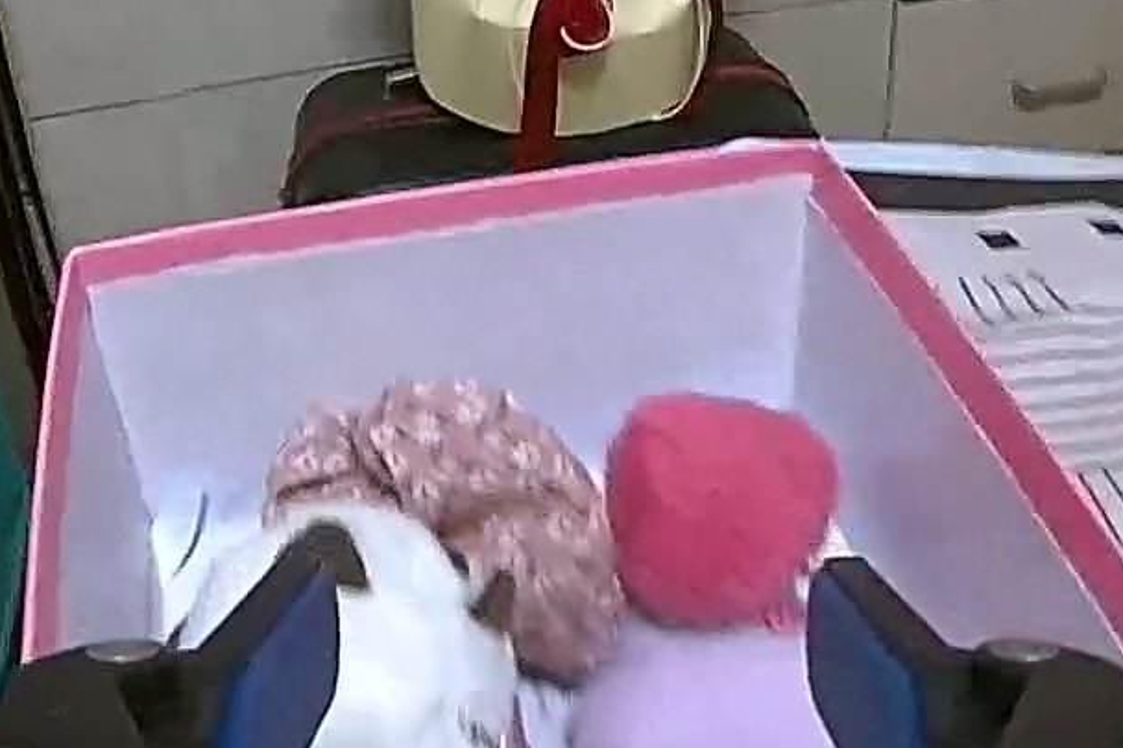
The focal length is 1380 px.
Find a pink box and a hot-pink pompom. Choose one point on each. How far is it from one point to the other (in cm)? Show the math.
Pink box: at (444, 220), depth ≈ 36.0 cm
Hot-pink pompom: at (721, 503), depth ≈ 31.5 cm
Difference in the image plane ≈ 9.5 cm
Depth difference = 36.0 − 31.5 = 4.5 cm
Total distance = √(difference in the image plane² + depth difference²) = √(9.5² + 4.5²) = 10.5 cm
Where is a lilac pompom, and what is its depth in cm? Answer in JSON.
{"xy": [702, 734], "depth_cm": 30.2}
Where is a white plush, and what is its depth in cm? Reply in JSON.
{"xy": [407, 715], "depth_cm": 25.8}
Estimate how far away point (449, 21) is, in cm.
84.6
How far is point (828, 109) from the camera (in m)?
1.156
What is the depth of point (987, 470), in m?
0.295
